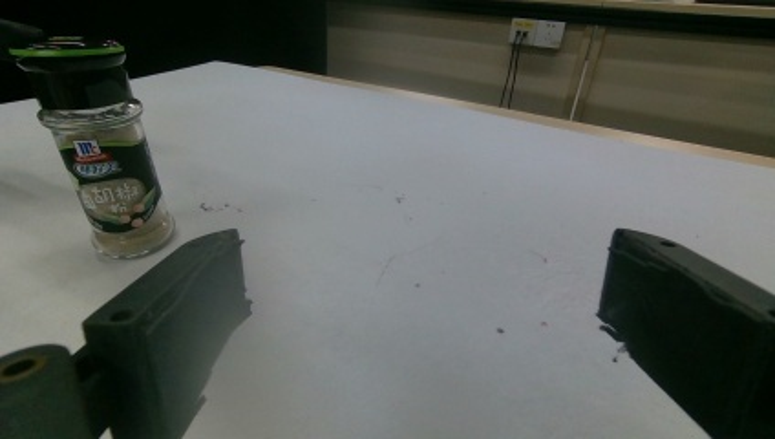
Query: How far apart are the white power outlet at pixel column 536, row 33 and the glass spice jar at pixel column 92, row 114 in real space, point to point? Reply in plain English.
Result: In the real scene, the white power outlet at pixel column 536, row 33 and the glass spice jar at pixel column 92, row 114 are separated by 1429 mm, point to point.
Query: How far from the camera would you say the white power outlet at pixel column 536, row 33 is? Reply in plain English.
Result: From the lens, the white power outlet at pixel column 536, row 33 is about 1325 mm away.
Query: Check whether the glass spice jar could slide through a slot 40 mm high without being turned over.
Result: no
